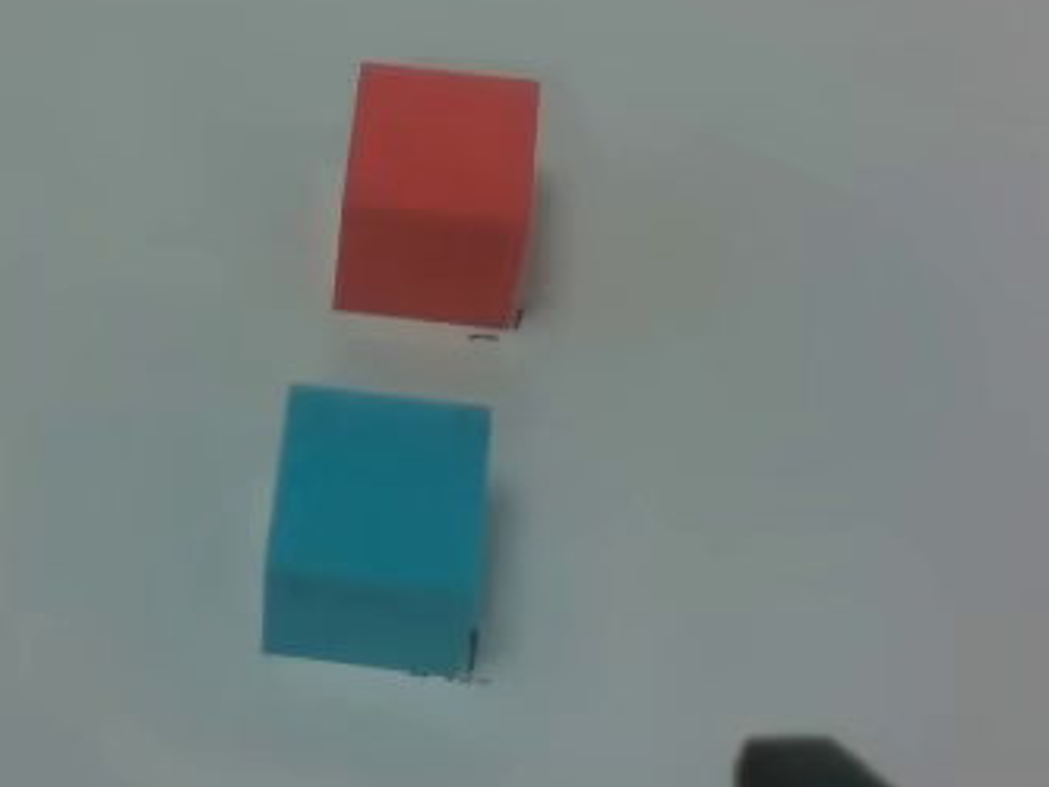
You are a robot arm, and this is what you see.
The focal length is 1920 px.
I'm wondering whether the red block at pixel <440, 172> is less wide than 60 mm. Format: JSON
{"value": true}

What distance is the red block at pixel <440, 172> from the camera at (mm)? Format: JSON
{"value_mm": 413}

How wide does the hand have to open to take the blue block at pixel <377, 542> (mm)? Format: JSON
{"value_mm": 40}

